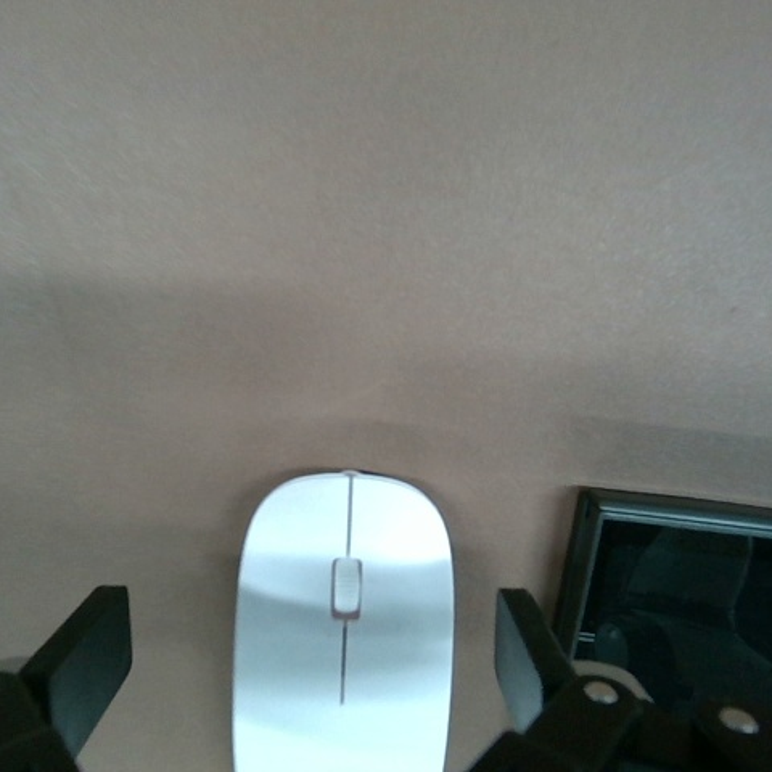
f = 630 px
Input: The gripper needs to line up with the phone at (708,605); what side-to-side move does that take? (in millimetres)
Output: Approximately 107 mm to the right.
Input: Camera-to-white mouse at (341,631) range? (in millimetres)
Output: Looks like 157 mm.
Input: What's the lateral misalignment of the white mouse at (341,631) relative to the jaws? (in millimetres)
Output: About 8 mm to the right, I think.
Input: I'd like to know the vertical offset, gripper frame, from my fingers' line to the phone at (708,605). (in millimetres)
Output: 4 mm up relative to the gripper axis.
